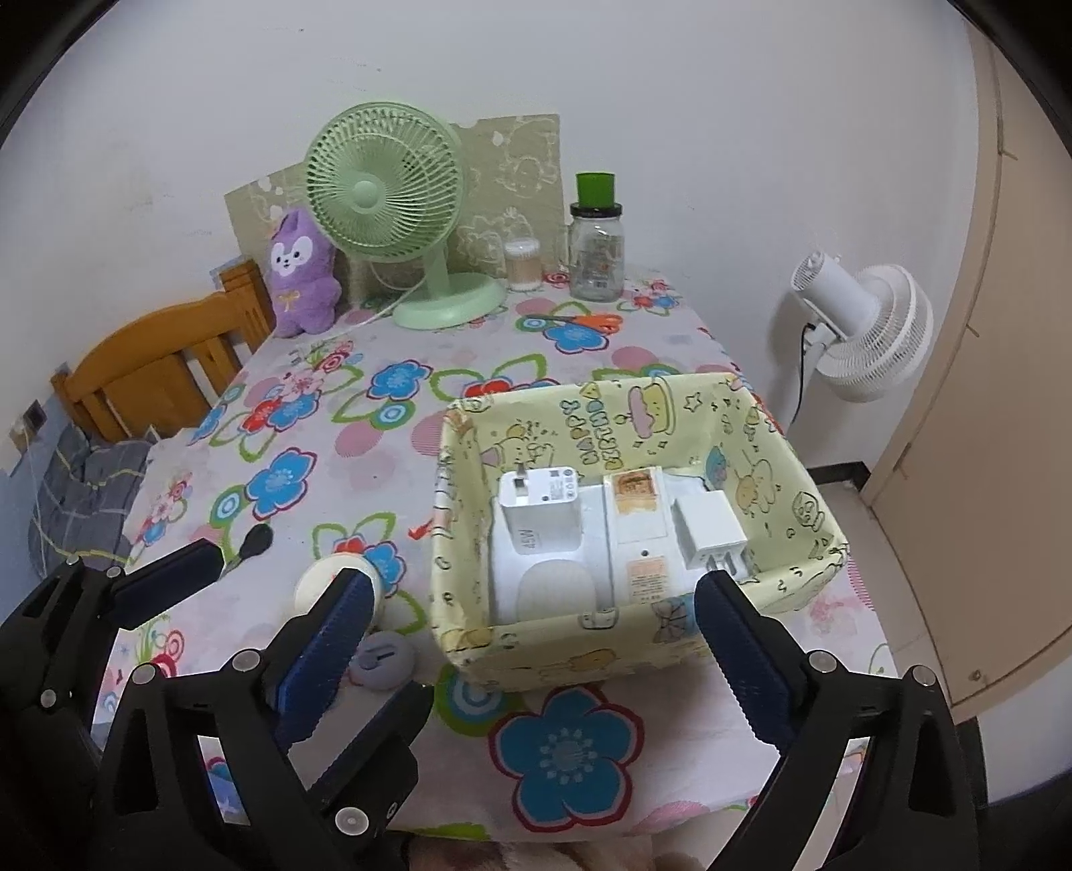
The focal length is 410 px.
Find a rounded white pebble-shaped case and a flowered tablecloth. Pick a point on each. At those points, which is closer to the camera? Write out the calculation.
Rounded white pebble-shaped case: pixel (557, 593), depth ≈ 23.2 cm
Flowered tablecloth: pixel (322, 429), depth ≈ 40.3 cm
Depths: 23.2 < 40.3
Closer to the camera: rounded white pebble-shaped case
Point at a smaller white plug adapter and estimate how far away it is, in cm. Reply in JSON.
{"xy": [711, 530], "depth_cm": 24.5}
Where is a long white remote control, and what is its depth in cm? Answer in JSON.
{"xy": [637, 537], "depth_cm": 25.1}
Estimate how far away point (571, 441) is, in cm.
27.2
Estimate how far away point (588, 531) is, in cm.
28.4
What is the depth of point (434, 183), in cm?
36.8
